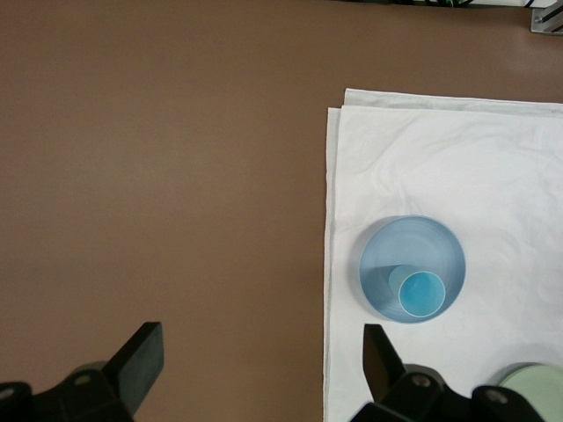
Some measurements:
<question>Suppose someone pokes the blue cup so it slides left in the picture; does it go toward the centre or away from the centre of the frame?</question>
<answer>Toward the centre</answer>
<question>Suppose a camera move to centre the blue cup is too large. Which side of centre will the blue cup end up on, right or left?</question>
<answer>Left</answer>
